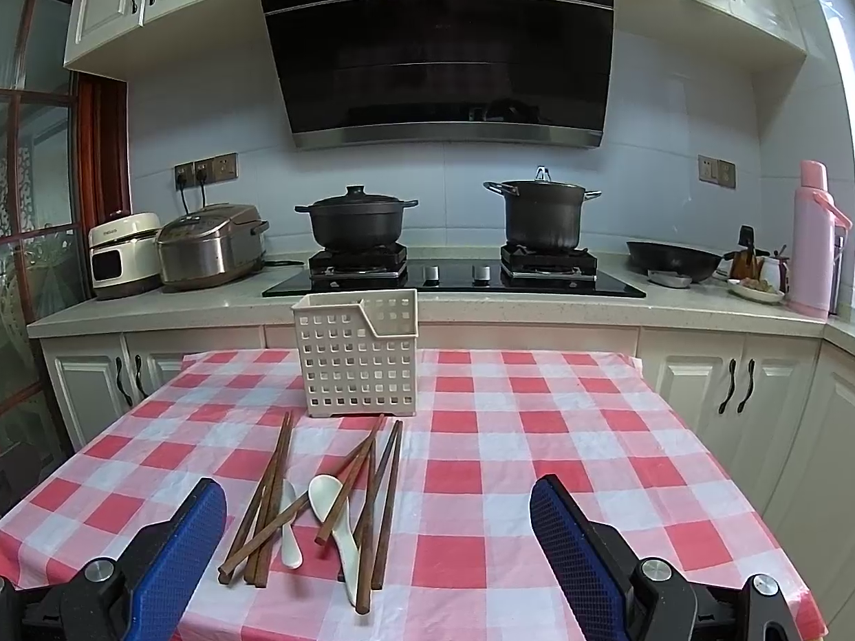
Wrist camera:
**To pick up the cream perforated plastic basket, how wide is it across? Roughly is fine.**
14 cm

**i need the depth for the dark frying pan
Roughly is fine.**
99 cm

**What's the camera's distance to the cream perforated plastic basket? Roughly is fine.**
51 cm

